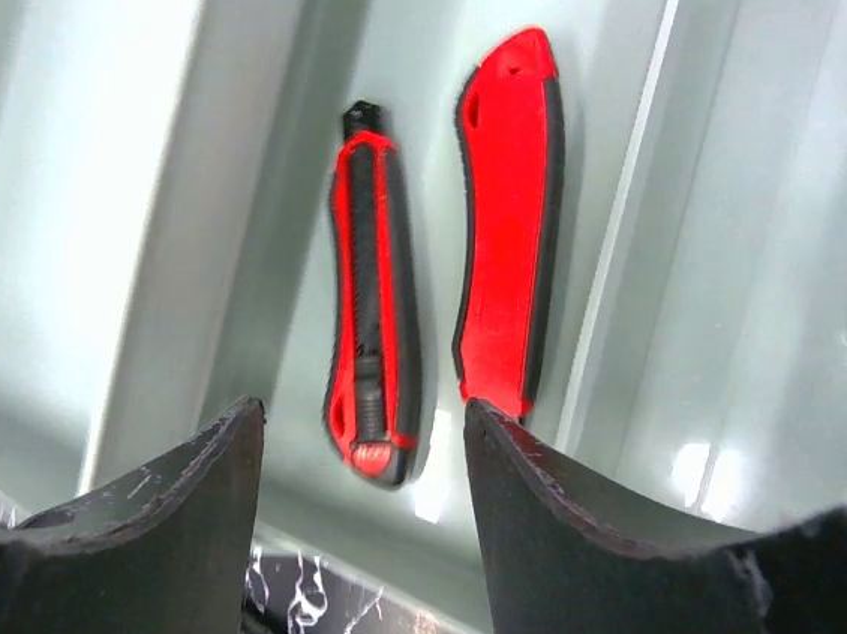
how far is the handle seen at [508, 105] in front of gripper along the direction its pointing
Close to 5 in.

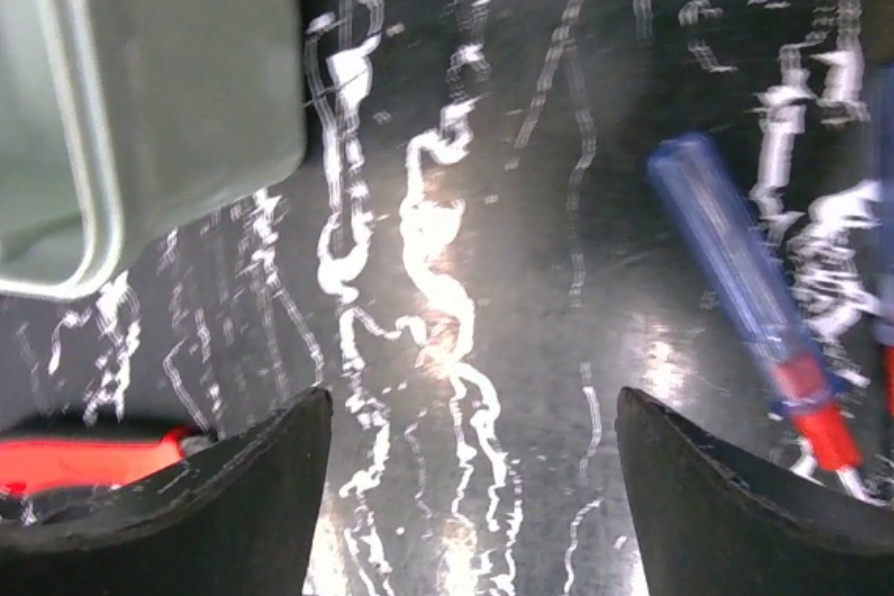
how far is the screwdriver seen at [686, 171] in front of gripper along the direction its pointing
Close to 3 in.

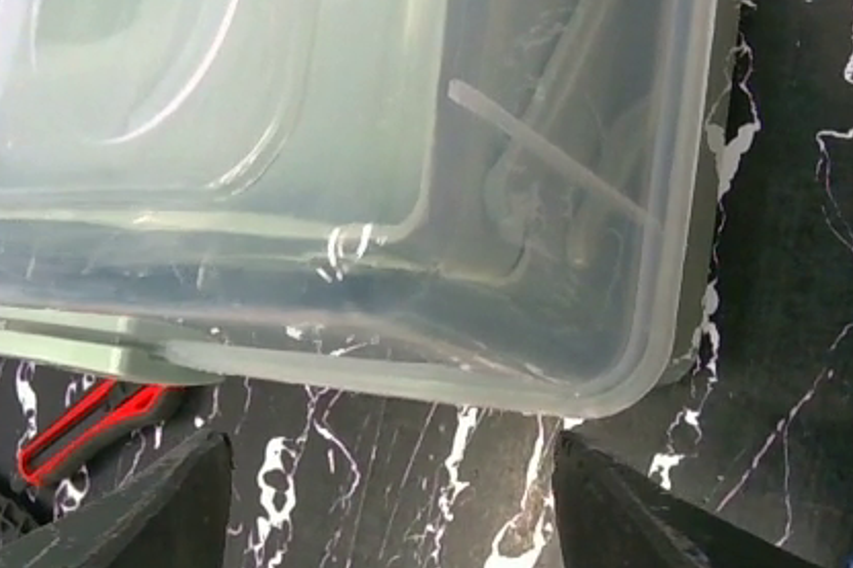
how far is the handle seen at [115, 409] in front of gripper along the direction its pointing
Close to 7 in.

